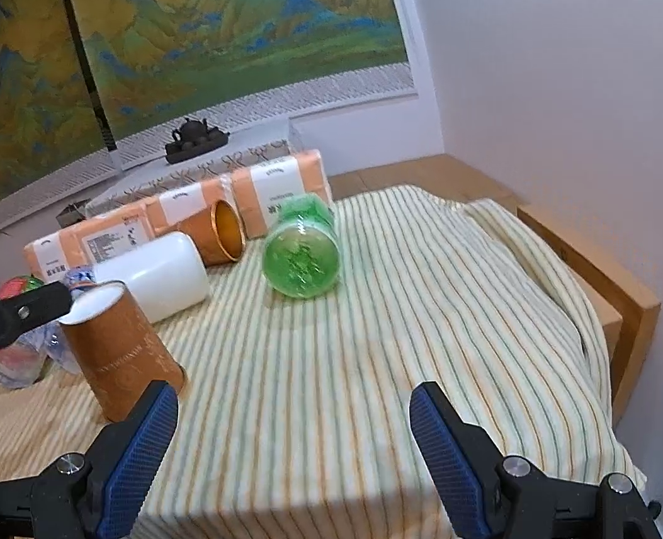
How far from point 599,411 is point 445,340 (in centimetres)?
11.1

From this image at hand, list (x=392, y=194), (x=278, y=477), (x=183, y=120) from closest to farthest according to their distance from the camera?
1. (x=278, y=477)
2. (x=392, y=194)
3. (x=183, y=120)

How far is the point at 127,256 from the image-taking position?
1.038ft

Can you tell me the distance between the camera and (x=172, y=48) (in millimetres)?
1466

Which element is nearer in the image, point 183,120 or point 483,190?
point 483,190

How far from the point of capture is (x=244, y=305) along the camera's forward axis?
13.47 inches

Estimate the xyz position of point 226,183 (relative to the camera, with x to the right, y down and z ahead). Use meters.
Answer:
(-0.122, -0.102, 0.440)

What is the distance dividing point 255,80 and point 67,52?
98.8cm

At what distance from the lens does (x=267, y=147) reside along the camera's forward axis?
1.07 meters

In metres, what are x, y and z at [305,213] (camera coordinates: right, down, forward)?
(-0.023, -0.049, 0.337)

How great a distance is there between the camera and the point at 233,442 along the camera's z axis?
20.5 cm

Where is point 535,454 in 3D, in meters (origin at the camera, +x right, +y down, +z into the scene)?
(0.103, 0.089, 0.157)

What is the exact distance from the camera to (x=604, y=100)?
2.139 ft

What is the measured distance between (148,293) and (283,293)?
0.395 feet

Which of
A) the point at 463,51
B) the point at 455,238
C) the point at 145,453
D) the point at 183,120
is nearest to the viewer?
the point at 145,453

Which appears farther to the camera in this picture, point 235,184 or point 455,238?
point 235,184

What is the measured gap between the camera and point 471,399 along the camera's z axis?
197mm

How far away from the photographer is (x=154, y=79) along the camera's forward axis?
152.1 cm

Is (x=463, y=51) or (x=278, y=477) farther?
(x=463, y=51)

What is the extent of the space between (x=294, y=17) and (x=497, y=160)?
106.2 centimetres

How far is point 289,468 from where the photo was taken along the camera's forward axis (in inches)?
7.27

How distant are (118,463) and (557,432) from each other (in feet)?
0.63

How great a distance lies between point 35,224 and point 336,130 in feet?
5.64
